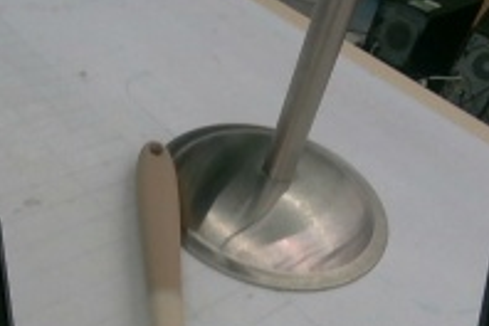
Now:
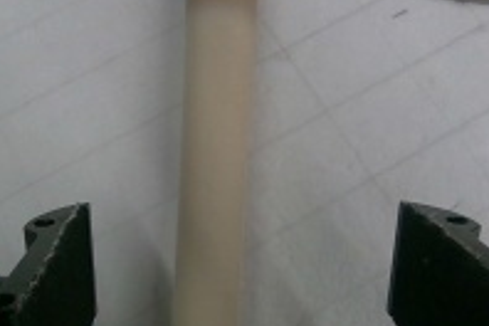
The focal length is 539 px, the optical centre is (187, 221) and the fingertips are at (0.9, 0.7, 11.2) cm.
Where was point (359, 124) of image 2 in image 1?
out of view
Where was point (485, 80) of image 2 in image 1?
out of view
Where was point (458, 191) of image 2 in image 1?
out of view
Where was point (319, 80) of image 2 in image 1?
out of view
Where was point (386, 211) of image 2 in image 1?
out of view
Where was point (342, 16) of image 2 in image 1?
[221, 297]
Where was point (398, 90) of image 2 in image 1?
out of view
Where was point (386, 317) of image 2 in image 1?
out of view
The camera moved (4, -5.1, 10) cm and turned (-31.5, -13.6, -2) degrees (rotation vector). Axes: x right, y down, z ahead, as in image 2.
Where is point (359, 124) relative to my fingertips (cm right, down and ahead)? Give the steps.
In image 1: out of view, so can't triangulate
Depth by eye ≈ 12.9 cm
Right of the camera = (x − centre x) × depth ÷ focal length = (359 − 187) × 12.9 ÷ 539 = 4.1 cm
Down from the camera = (y − centre y) × depth ÷ focal length = (124 − 221) × 12.9 ÷ 539 = -2.3 cm
From the fingertips = (right, down, depth) − fingertips = (4.1, -2.3, 12.9) − (0.9, 0.7, 11.2) = (3.2, -3.0, 1.7) cm
Is that point where the fingertips would close? no
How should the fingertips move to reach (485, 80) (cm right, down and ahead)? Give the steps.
In image 1: out of view, so can't triangulate
Depth by eye ≈ 13.1 cm
Right of the camera = (x − centre x) × depth ÷ focal length = (485 − 187) × 13.1 ÷ 539 = 7.2 cm
Down from the camera = (y − centre y) × depth ÷ focal length = (80 − 221) × 13.1 ÷ 539 = -3.4 cm
From the fingertips = (right, down, depth) − fingertips = (7.2, -3.4, 13.1) − (0.9, 0.7, 11.2) = (6.3, -4.1, 1.9) cm
Is that point where the fingertips would close? no
